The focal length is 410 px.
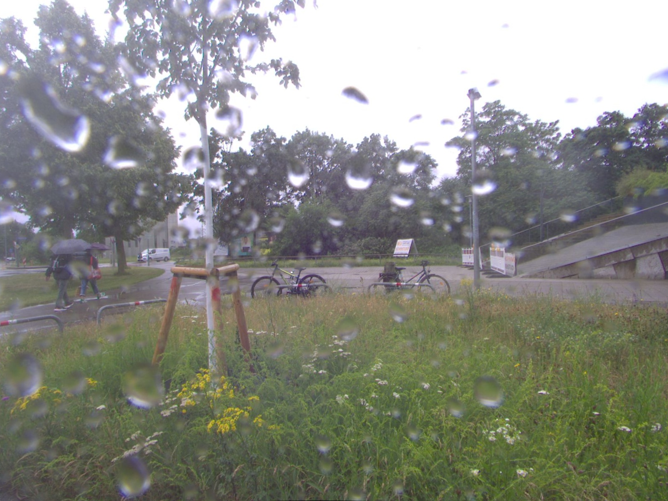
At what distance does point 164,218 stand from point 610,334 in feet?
94.2

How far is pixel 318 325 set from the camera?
6.23m

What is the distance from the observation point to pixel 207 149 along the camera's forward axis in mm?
3338

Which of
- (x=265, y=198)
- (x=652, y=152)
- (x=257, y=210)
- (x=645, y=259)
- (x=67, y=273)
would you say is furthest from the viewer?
(x=265, y=198)

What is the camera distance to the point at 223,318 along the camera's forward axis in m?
6.58

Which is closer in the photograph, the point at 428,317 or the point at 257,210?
the point at 428,317

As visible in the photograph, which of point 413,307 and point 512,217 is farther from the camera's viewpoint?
point 512,217

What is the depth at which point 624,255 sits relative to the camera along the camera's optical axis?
13.8 meters

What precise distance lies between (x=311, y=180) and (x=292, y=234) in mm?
25467

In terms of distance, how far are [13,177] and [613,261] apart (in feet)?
69.3

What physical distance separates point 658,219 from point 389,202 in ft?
96.0

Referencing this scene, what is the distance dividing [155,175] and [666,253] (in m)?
23.9

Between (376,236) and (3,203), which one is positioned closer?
(3,203)

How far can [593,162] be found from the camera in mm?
35625

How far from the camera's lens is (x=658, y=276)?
43.8 ft

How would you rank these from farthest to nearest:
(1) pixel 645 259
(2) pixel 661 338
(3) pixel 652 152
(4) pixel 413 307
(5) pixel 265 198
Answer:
(5) pixel 265 198
(3) pixel 652 152
(1) pixel 645 259
(4) pixel 413 307
(2) pixel 661 338

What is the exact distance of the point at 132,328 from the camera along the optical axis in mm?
6385

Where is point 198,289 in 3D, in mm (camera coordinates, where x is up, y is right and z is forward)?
(-1346, -4924, 14691)

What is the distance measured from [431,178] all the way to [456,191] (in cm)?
299

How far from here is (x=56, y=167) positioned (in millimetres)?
14240

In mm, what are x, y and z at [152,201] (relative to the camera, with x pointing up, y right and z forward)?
(2939, -11257, 24945)

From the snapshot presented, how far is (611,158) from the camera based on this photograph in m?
35.1

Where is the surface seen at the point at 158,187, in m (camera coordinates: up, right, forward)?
(3.86, -11.23, 25.80)
